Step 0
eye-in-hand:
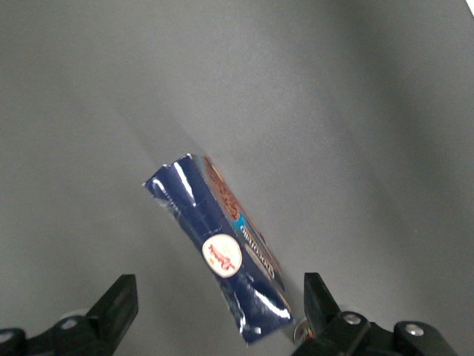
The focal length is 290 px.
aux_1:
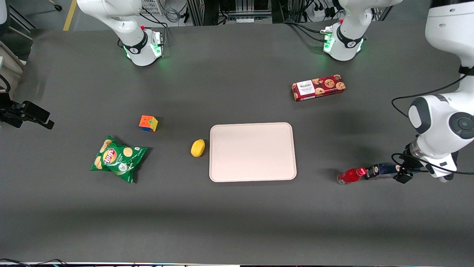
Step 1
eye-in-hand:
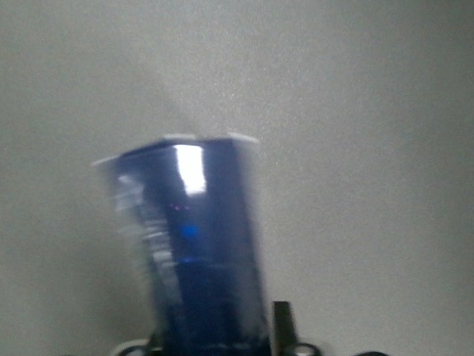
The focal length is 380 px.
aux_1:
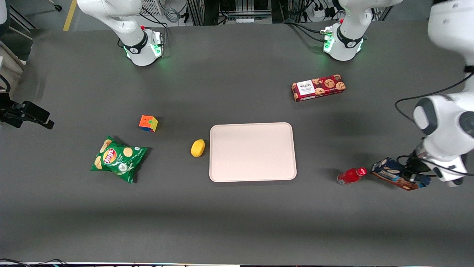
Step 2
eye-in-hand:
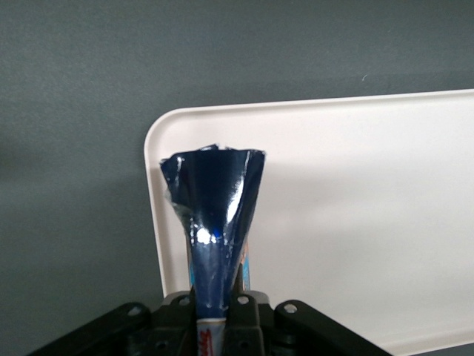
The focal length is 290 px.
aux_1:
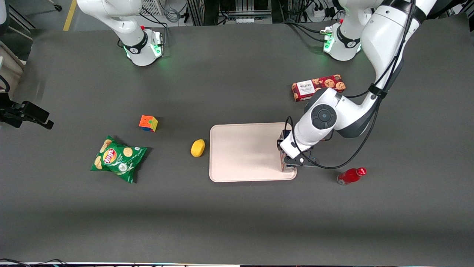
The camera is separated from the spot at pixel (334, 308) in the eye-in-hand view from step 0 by 11 centimeters.
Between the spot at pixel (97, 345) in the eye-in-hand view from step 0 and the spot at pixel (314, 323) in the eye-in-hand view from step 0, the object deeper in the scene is the spot at pixel (314, 323) in the eye-in-hand view from step 0.
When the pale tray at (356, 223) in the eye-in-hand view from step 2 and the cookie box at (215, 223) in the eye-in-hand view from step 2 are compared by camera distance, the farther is the pale tray.
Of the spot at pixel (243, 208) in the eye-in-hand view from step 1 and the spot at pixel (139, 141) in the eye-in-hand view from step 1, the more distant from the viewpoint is the spot at pixel (139, 141) in the eye-in-hand view from step 1.
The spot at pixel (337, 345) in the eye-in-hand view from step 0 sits 9 centimeters from the camera.
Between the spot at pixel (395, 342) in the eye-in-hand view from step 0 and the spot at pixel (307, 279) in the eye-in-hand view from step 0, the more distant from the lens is the spot at pixel (307, 279) in the eye-in-hand view from step 0.
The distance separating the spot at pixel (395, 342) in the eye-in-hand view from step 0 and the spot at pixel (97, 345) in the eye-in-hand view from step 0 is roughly 10 centimeters.
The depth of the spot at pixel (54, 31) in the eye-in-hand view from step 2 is 21 centimeters.
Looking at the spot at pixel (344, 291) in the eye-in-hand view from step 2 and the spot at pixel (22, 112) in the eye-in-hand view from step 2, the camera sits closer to the spot at pixel (22, 112) in the eye-in-hand view from step 2.
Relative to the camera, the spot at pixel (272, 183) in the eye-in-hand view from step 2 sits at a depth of 25 centimeters.
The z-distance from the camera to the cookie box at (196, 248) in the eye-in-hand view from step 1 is 11 centimeters.
